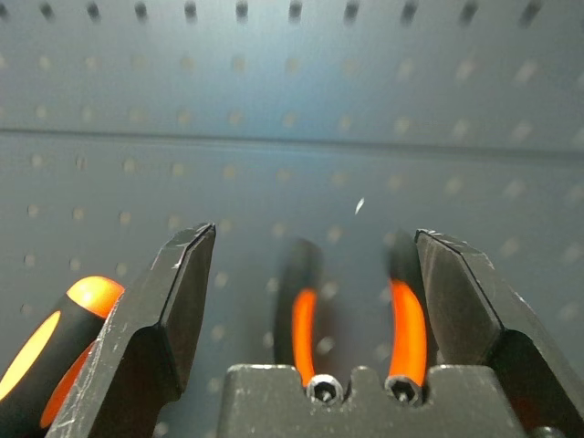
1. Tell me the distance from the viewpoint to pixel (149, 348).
Maybe 7.9cm.
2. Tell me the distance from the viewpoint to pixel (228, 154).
Maybe 16.4cm.
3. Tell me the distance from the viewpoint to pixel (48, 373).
Maybe 10.4cm.
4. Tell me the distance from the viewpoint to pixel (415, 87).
Maybe 15.7cm.
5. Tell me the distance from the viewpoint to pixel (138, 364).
Maybe 7.6cm.
